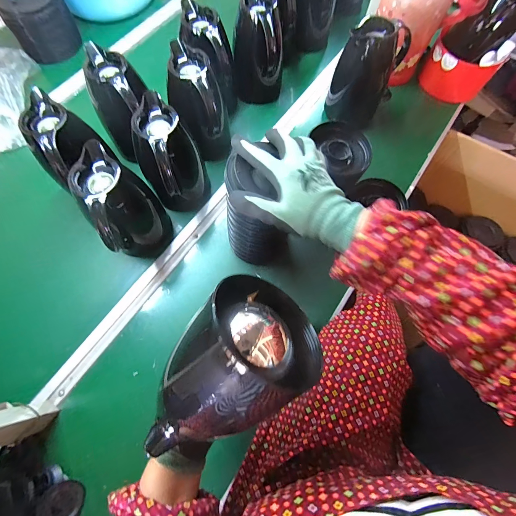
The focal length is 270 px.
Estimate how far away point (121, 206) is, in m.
0.462
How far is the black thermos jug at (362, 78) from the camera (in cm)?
63.8
